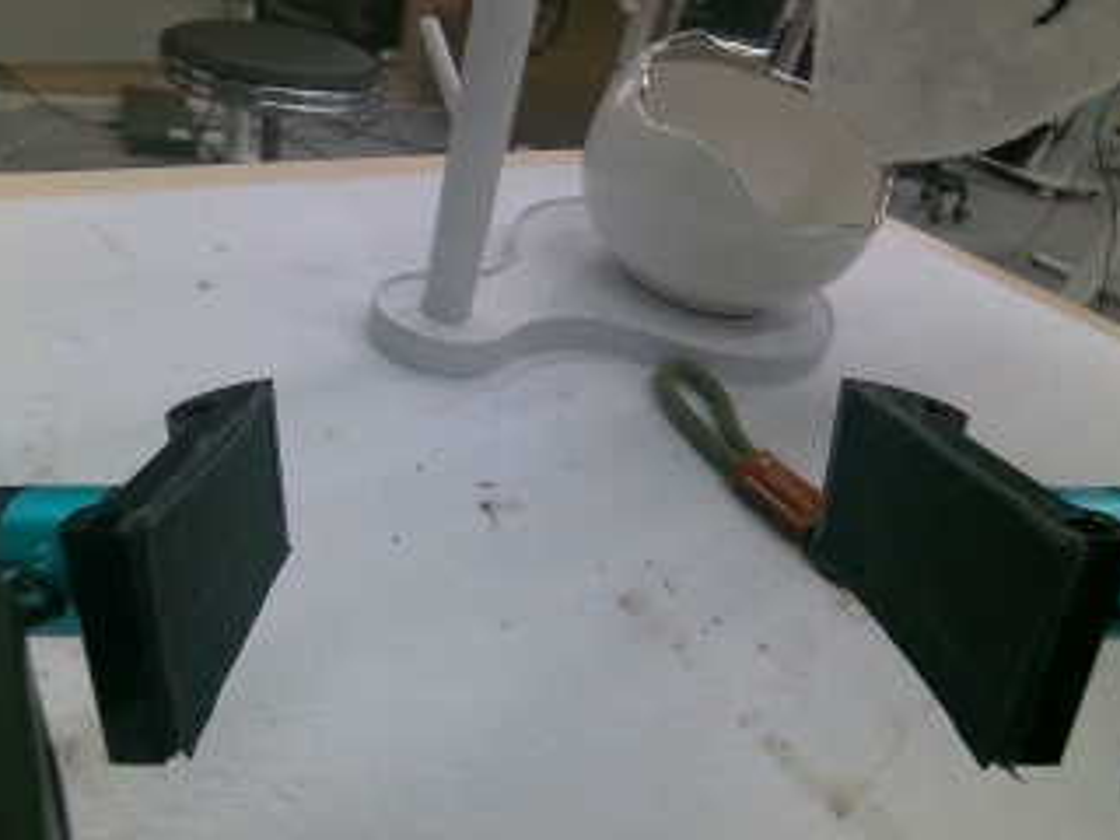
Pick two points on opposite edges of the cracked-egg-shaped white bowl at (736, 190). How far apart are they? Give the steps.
Physical span ≈ 12.8 cm
Edges: (617, 78), (825, 286)
Span in the image = √((825 - 617)² + (286 - 78)²) = 294 px
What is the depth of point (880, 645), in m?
0.225
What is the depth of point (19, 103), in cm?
209.1
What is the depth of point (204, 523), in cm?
7.9
